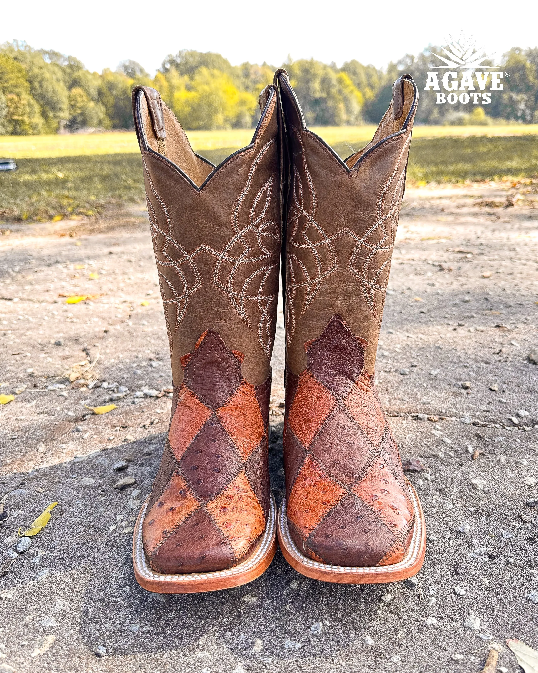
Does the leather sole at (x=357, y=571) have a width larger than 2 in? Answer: Yep.
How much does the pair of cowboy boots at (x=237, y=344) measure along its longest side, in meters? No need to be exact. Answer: Roughly 0.39 m.
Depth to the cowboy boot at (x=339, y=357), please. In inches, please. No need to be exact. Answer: Roughly 22 in.
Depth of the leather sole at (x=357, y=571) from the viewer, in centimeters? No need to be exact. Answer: Roughly 45 cm.
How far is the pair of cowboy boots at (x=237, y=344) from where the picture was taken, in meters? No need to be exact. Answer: Roughly 0.55 m.
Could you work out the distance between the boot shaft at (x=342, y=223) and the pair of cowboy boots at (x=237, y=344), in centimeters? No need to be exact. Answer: Roughly 13 cm.
